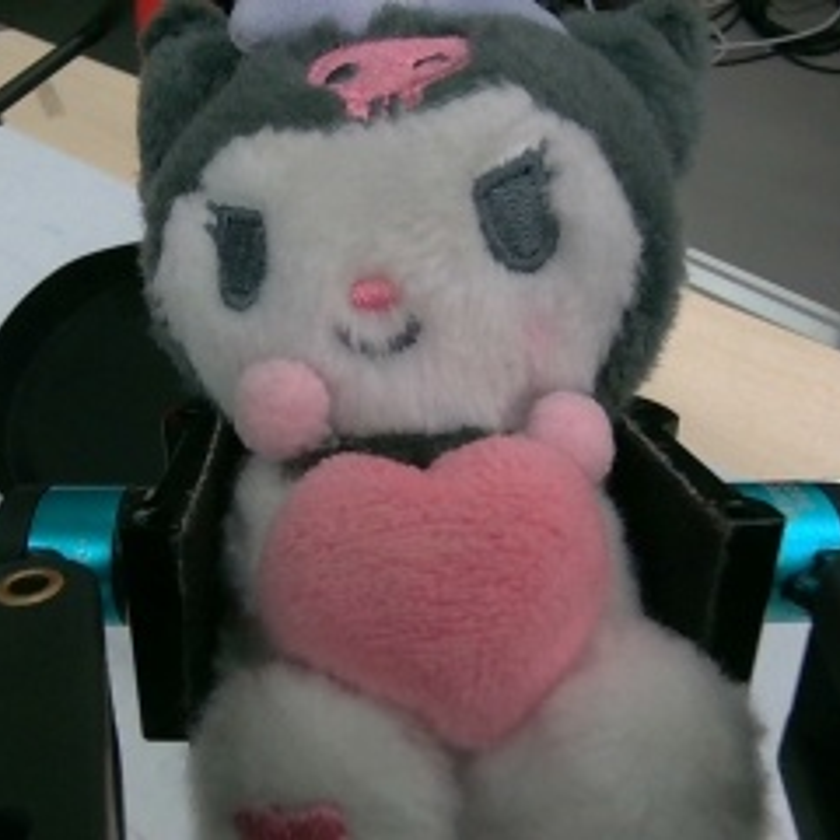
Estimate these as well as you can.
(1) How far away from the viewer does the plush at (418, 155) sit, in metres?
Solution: That's 0.075 m.
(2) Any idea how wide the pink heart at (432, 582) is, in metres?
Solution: It's about 0.030 m across.
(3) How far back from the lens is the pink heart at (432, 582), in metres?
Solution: 0.066 m.
